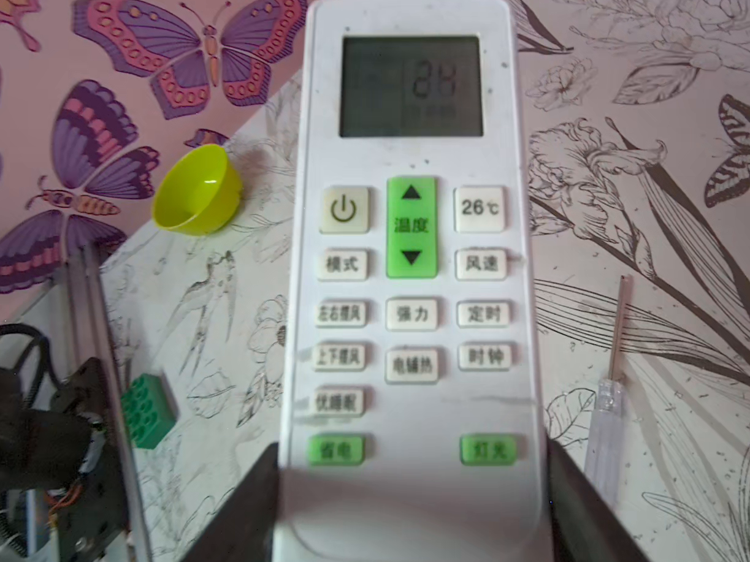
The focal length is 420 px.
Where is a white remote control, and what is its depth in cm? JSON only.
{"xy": [411, 444], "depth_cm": 8.3}
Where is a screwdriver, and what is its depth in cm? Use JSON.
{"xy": [603, 451], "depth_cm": 25.7}
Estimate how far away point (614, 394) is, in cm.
26.6
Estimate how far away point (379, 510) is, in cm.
8.0
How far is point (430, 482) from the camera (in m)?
0.08
